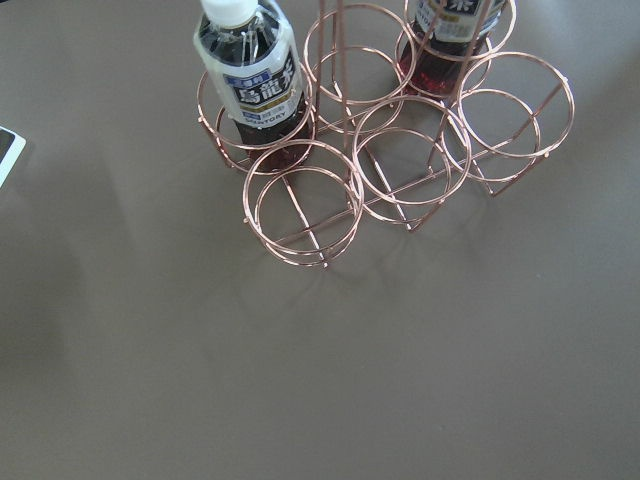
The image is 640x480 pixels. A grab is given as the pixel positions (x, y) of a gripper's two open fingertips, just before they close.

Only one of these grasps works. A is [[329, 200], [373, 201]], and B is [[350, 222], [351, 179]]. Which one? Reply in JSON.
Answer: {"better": "A", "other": "too_narrow"}

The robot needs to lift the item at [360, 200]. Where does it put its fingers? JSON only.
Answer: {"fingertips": [[331, 202], [373, 194]]}

